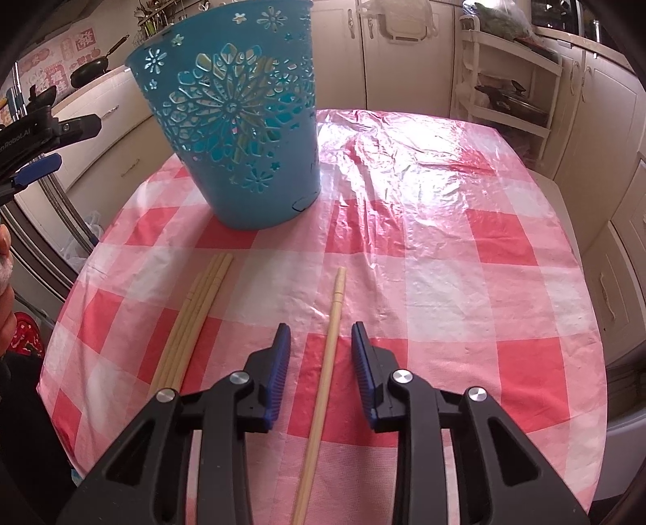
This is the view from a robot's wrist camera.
Prompt: how far away is the desk at [444, 242] from the spot at pixel [451, 146]
Roughly is fine. Tell me briefly.
Response: Just about 6 in.

Prompt: how far is the spot at pixel [399, 160] from the spot at pixel [455, 168] in real life
Roughly is fine. Tell me briefly.
Response: Looks like 2 in.

Prompt: how far away is the single chopstick at [329, 347] from the camera in this shot
Roughly is fine. Tell me briefly.
Response: It's about 5 in away.

